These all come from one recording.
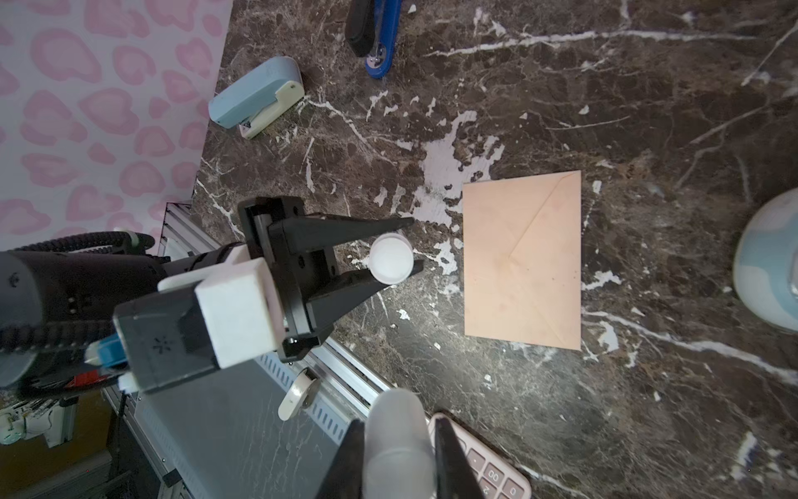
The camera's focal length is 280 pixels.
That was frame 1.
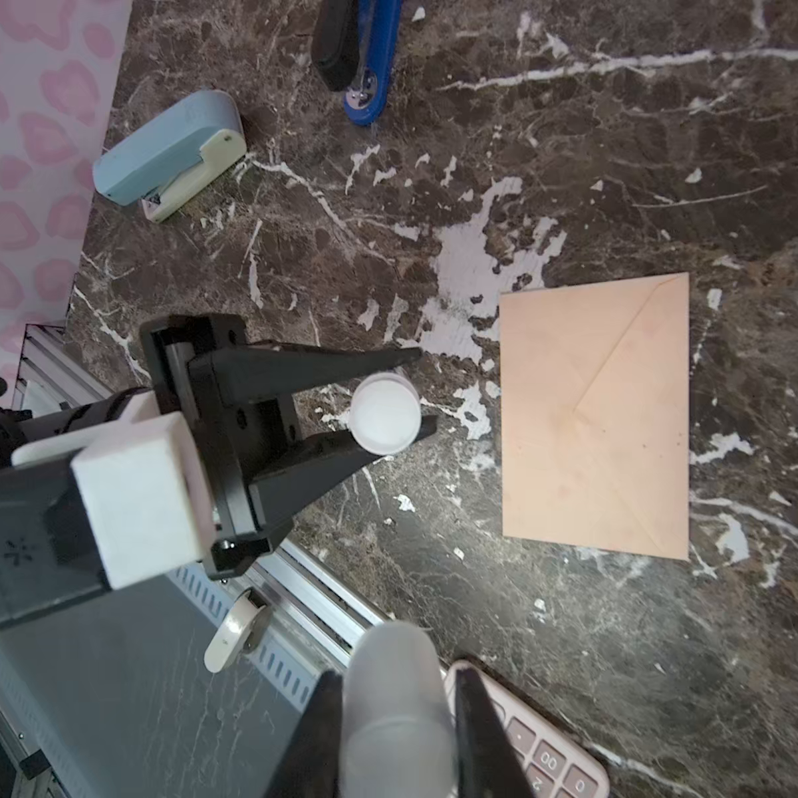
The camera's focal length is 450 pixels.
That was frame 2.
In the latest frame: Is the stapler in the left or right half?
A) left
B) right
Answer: A) left
